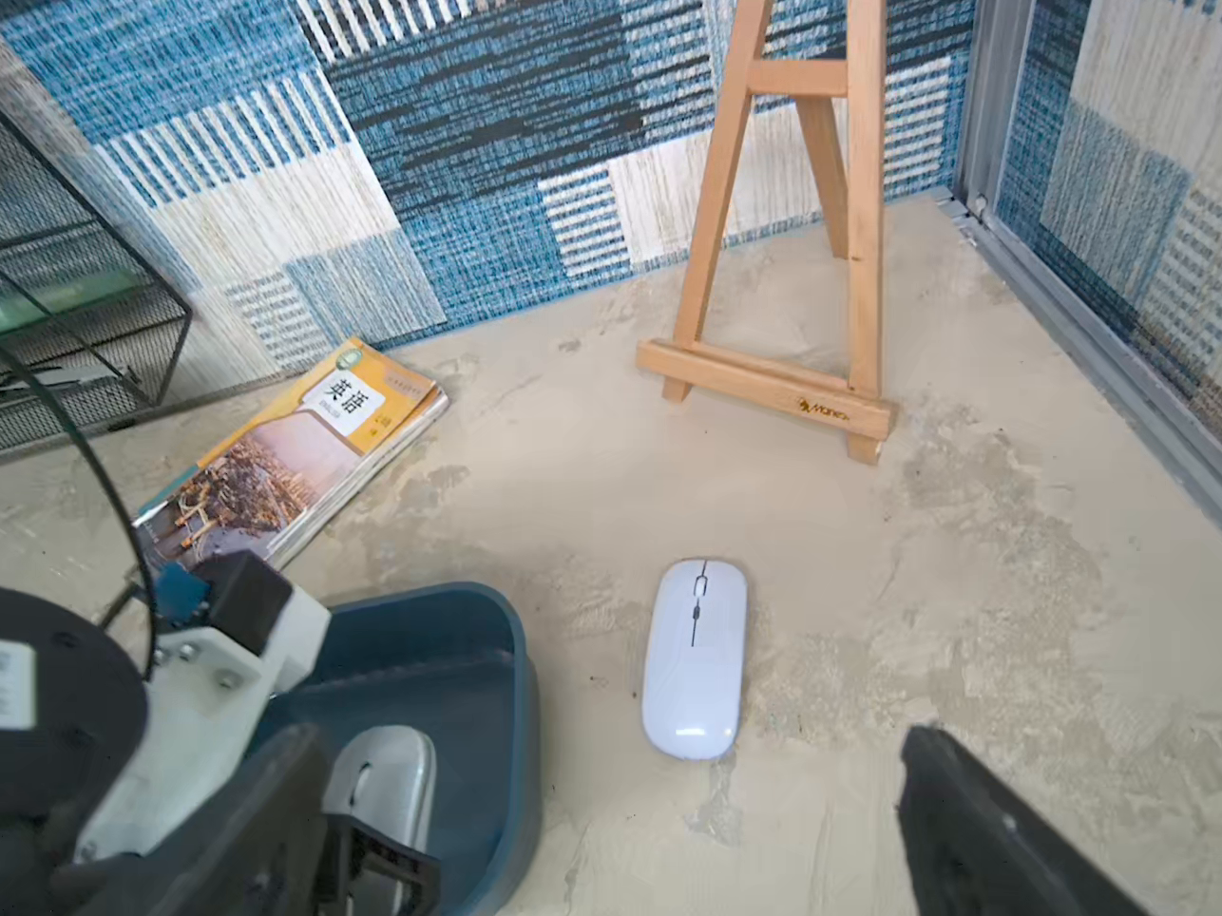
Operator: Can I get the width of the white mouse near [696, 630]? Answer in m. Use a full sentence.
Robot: The real-world width of the white mouse near [696, 630] is close to 0.056 metres.
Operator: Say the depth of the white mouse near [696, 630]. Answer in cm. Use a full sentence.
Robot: The z-distance from the camera to the white mouse near [696, 630] is 38.5 centimetres.
